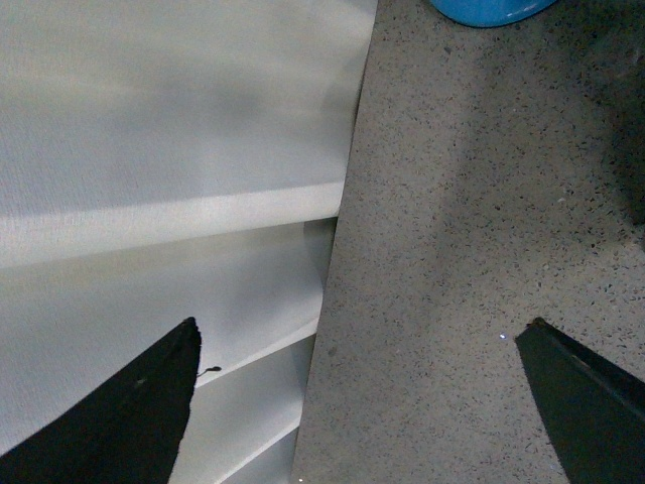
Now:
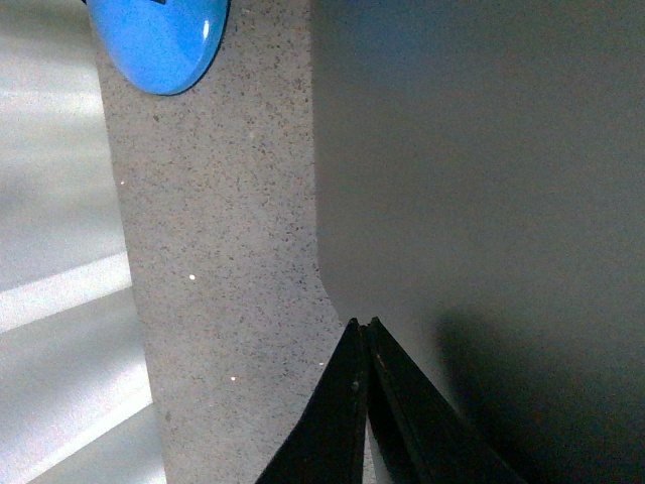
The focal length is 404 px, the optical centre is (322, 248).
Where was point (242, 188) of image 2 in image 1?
[548, 137]
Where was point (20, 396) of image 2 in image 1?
[235, 295]
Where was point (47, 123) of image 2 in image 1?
[325, 35]
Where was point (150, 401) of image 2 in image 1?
[314, 333]
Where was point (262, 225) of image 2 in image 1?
[561, 180]
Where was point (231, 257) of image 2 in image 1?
[498, 207]
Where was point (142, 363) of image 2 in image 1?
[320, 295]
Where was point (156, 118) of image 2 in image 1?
[448, 50]
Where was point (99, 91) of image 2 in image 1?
[374, 13]
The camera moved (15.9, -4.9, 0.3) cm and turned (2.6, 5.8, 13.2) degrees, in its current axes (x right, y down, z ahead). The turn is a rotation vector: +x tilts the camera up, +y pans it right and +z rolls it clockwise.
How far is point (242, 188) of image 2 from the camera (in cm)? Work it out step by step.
Match in image 1: (548, 137)
Lens distortion: small
Without the rotation = (548, 137) rotated by (-2.6, -5.8, -13.2) degrees = (468, 120)
Disparity in x = 468 - 242 = 226 px
Pixels from centre = 468 - 322 = 146 px
Depth = (focal length * move right - pixels from centre * move ahead) / disparity = (404 * 15.9 - 146 * 0.3) / 226 = (6423.6 - 43.8) / 226 = 6379.8 / 226 = 28.2 cm
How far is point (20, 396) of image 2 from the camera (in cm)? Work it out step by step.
Match in image 1: (235, 295)
Lens distortion: small
Without the rotation = (235, 295) rotated by (-2.6, -5.8, -13.2) degrees = (206, 339)
Disparity in x = 206 - 20 = 186 px
Pixels from centre = 206 - 322 = -116 px
Depth = (focal length * move right - pixels from centre * move ahead) / disparity = (404 * 15.9 - (-116) * 0.3) / 186 = (6423.6 - (-34.8)) / 186 = 6458.4 / 186 = 34.7 cm
